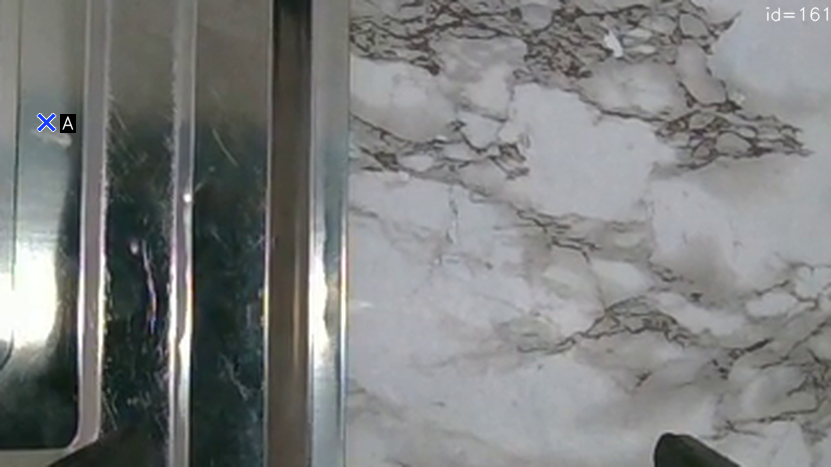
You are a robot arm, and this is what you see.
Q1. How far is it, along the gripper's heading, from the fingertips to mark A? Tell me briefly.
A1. The gripper's remaining advance to be level with mark A is 109 mm.

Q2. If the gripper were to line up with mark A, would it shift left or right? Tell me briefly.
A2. To grasp mark A, the jaws have to slide left.

